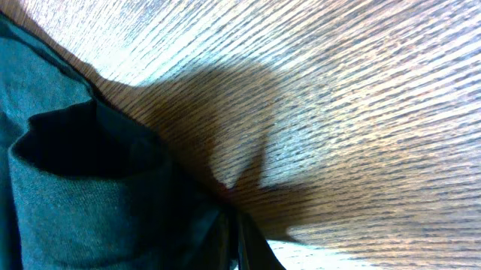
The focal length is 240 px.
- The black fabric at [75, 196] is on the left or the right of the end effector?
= left
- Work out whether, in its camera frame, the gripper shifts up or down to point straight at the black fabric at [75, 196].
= up
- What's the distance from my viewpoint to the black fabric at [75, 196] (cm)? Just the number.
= 7.0
